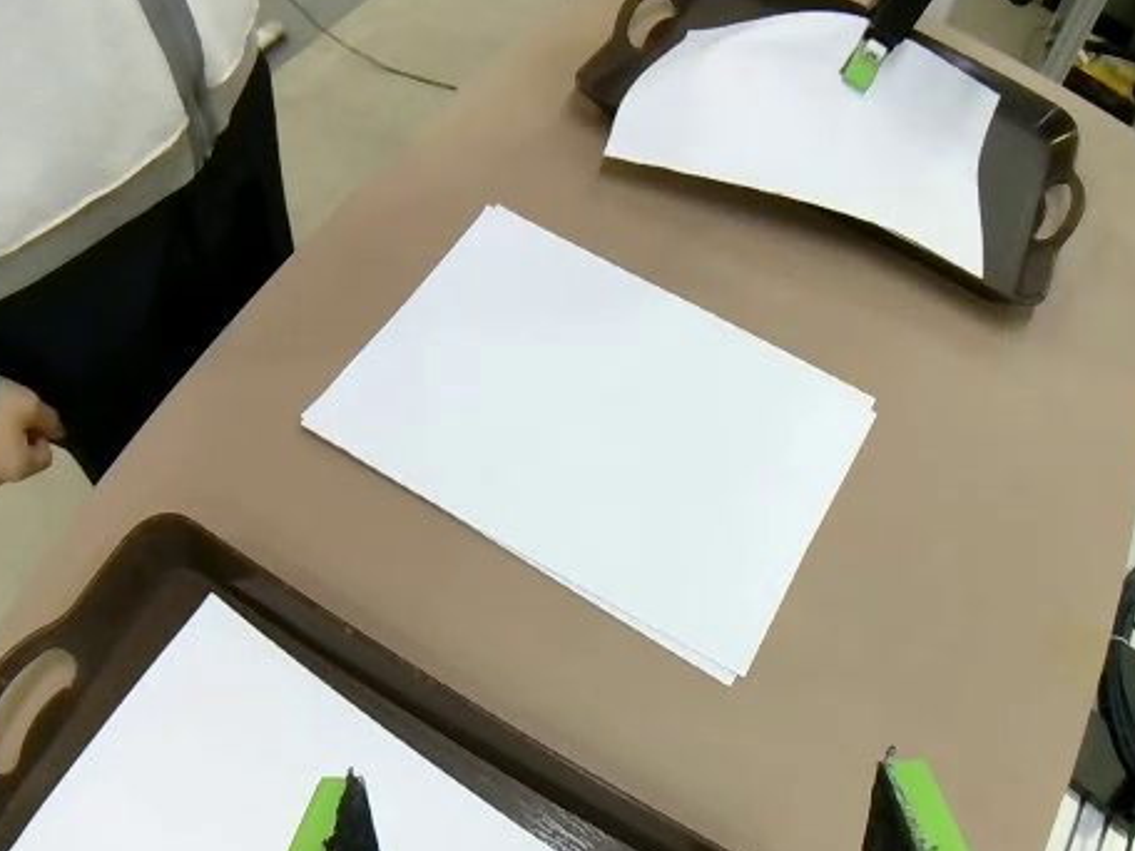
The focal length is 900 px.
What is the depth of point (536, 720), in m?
0.462
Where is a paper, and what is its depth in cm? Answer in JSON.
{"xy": [745, 105], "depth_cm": 63.9}
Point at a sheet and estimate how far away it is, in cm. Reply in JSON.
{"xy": [635, 444], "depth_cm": 53.5}
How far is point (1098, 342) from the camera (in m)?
0.621
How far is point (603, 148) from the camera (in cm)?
63.7
